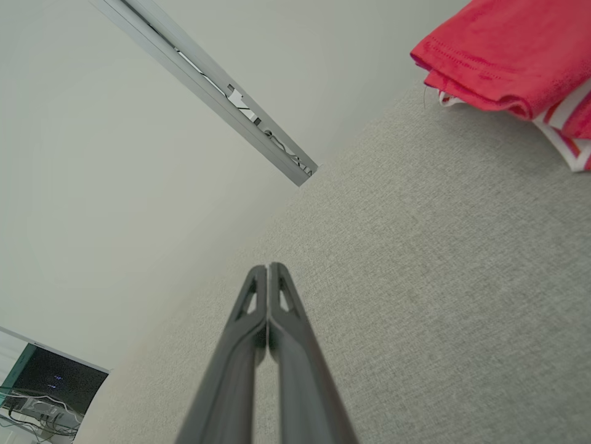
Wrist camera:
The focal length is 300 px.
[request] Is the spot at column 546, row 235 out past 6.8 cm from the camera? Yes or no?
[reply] Yes
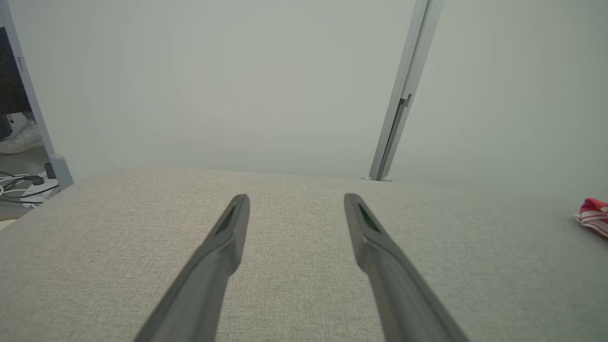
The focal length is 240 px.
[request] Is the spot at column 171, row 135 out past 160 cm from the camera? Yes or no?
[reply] No
